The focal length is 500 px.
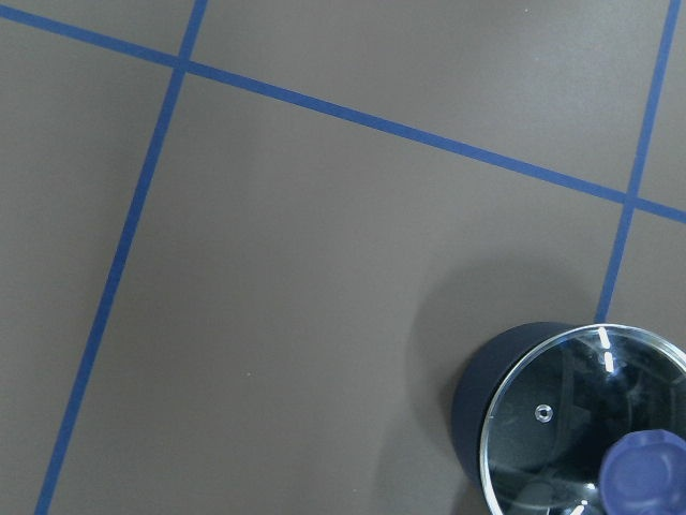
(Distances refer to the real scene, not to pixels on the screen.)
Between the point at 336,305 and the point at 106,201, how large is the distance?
8.09 inches

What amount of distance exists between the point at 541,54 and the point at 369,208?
8.02 inches

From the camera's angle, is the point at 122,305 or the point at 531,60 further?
the point at 531,60

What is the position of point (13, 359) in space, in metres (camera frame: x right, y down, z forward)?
(-0.264, 0.080, 0.396)

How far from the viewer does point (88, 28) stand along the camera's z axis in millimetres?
407

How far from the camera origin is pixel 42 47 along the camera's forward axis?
40.5cm

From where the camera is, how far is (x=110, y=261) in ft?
1.324

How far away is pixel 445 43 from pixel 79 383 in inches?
16.30

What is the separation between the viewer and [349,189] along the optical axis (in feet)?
1.372

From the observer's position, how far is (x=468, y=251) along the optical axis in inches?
16.69

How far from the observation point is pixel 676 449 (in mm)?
290

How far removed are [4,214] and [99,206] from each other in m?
0.075

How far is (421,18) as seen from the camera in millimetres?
426

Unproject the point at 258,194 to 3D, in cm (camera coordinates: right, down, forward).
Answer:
(-7.0, -5.4, 41.3)

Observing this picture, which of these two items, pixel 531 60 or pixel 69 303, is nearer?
pixel 69 303

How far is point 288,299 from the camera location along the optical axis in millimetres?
412

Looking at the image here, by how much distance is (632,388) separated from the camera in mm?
393

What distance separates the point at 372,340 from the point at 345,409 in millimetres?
61

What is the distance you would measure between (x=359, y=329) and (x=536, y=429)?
6.63 inches

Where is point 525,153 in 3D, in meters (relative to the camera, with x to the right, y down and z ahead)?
(0.158, -0.091, 0.429)
